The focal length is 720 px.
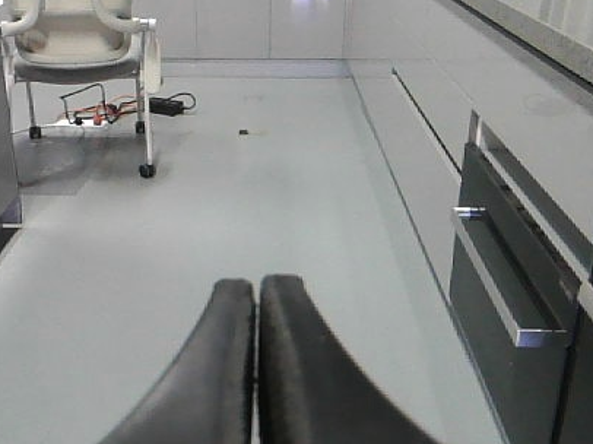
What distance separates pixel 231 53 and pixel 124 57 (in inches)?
56.48

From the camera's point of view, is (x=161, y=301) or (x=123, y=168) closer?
(x=161, y=301)

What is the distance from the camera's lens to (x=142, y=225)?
7.371ft

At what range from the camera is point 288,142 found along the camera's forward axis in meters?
2.947

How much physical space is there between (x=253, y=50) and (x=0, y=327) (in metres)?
2.440

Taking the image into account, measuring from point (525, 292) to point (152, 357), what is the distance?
864 mm

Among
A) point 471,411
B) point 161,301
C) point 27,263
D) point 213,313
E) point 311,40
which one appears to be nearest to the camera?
point 213,313

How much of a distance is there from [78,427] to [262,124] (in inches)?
74.71

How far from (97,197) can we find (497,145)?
5.002 ft

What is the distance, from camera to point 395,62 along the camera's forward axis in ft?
7.648

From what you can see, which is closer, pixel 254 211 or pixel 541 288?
pixel 541 288

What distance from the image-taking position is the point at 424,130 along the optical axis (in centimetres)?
194.8

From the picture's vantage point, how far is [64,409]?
59.20 inches

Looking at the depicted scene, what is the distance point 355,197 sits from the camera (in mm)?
2461

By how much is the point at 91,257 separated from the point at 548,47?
1458 millimetres

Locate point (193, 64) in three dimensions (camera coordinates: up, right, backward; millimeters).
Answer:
(855, -561, -3851)

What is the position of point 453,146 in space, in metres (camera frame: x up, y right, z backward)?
(0.168, 0.348, -1.620)

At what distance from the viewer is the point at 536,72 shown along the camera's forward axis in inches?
42.67

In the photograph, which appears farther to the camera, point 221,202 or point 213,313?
point 221,202

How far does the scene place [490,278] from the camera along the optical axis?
50.37 inches

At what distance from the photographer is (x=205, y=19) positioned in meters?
3.743

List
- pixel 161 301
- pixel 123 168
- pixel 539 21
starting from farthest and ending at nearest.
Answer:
pixel 123 168 > pixel 161 301 > pixel 539 21

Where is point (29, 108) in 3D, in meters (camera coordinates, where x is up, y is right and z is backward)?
(0.490, -1.159, -3.056)
